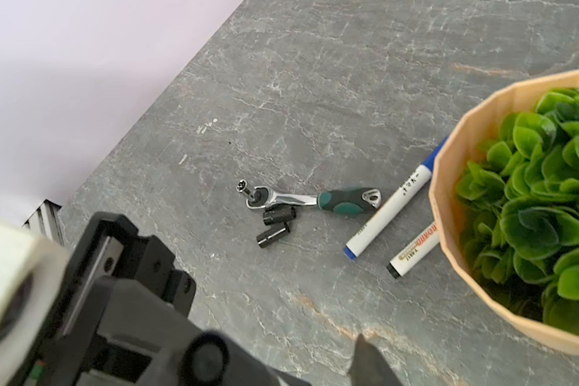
<question>Does the black-capped pen at (413,255) come after or before the image centre in a right-to-left scan?</question>
<answer>before</answer>
<question>From the camera's perspective, if the gripper moves sideways to knock the blue-capped pen at (387,209) aside, is the gripper side farthest from the blue-capped pen at (387,209) its right or left?</question>
<answer>left</answer>
<question>If a card slides sideways across the lens and the green-handled wrench at (307,200) is still visible after the black-capped pen at (413,255) is hidden, which side did the card come from, right or left?</question>
<answer>right</answer>
<question>If someone wants to set a spoon beside the green-handled wrench at (307,200) on the same side as the gripper, which side, right or left, in the camera's view should they use?</question>
<answer>left</answer>
